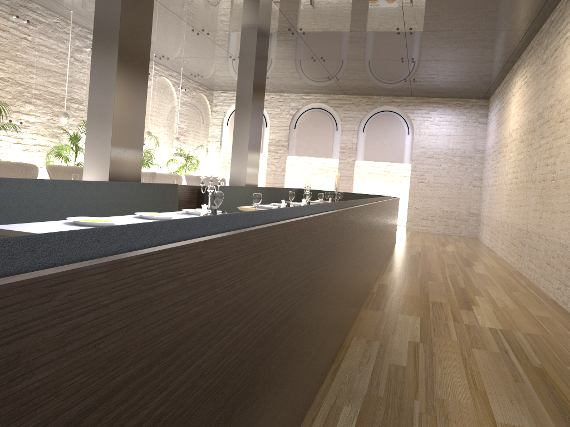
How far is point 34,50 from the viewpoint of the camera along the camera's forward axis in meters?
8.55

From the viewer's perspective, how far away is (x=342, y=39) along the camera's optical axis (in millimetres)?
9193

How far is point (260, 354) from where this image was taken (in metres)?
1.56

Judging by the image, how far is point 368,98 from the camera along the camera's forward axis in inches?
575

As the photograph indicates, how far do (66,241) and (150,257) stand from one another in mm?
157

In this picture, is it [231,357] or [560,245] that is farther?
[560,245]

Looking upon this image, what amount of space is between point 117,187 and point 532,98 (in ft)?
22.0

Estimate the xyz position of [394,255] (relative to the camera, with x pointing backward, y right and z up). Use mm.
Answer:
(-8551, 1906, -1087)

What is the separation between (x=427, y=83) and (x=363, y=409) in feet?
36.0

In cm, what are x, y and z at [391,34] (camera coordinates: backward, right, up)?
(-869, 187, 279)

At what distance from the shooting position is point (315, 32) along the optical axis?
351 inches

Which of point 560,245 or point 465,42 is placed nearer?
point 560,245

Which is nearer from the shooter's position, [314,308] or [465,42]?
[314,308]

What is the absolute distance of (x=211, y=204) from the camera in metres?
6.43

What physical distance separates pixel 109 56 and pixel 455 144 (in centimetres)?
1110

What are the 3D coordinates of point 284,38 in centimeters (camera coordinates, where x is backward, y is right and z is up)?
(-945, -1, 296)

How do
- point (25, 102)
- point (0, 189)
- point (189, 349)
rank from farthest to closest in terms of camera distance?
1. point (25, 102)
2. point (0, 189)
3. point (189, 349)

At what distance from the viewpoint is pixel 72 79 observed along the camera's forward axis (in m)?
9.51

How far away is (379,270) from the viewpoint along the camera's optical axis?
6434 mm

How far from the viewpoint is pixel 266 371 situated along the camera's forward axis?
1.65 meters

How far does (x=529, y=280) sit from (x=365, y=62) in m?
5.80

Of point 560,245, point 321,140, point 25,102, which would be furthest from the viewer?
point 321,140

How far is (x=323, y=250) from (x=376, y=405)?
87 centimetres
